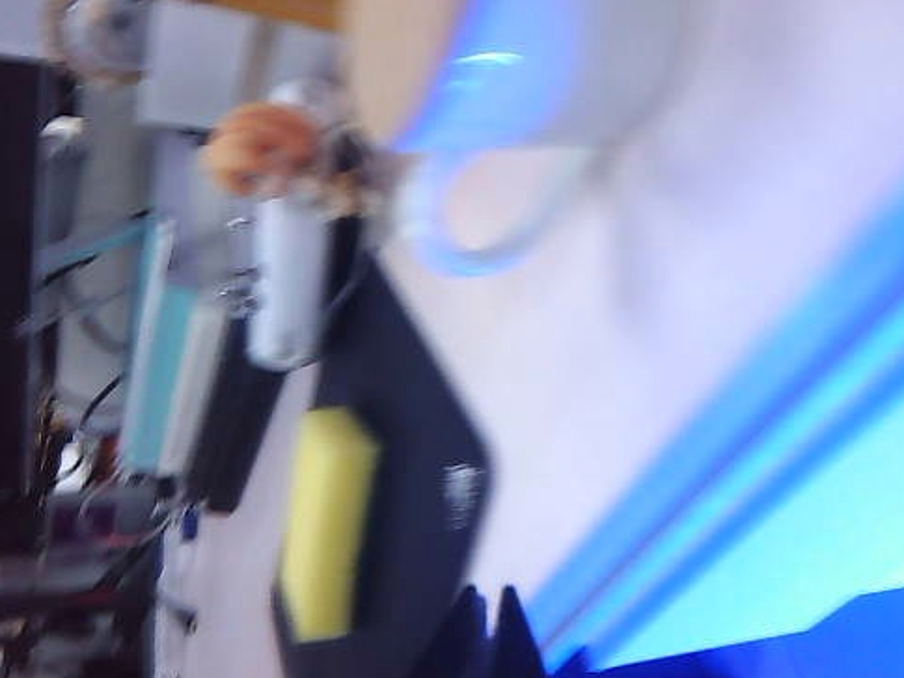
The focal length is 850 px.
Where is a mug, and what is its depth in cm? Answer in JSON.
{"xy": [515, 4], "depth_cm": 20.7}
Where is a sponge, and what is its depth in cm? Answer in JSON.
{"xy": [338, 451], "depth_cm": 42.9}
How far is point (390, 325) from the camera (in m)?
0.459
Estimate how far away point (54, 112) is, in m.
0.596
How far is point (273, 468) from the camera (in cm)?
70.4
